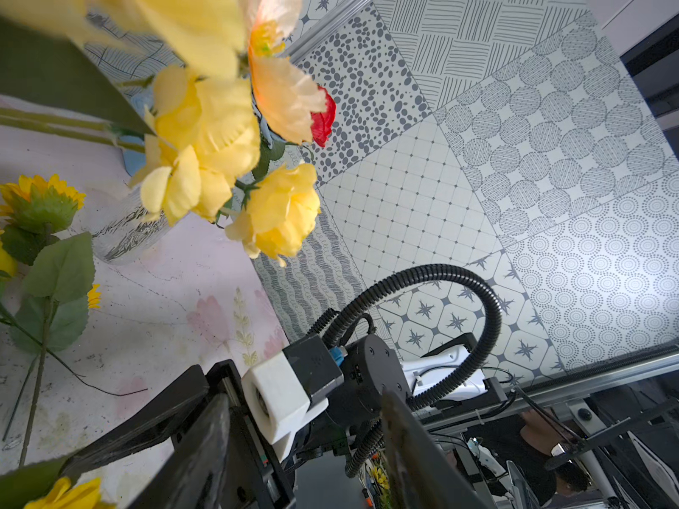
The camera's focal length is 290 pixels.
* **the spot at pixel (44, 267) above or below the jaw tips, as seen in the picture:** above
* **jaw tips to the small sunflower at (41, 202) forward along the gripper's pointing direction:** 27.7 cm
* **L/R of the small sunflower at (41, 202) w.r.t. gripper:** left
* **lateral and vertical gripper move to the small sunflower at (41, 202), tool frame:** 32.6 cm to the left, 2.5 cm down
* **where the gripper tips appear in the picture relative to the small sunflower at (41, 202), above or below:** below
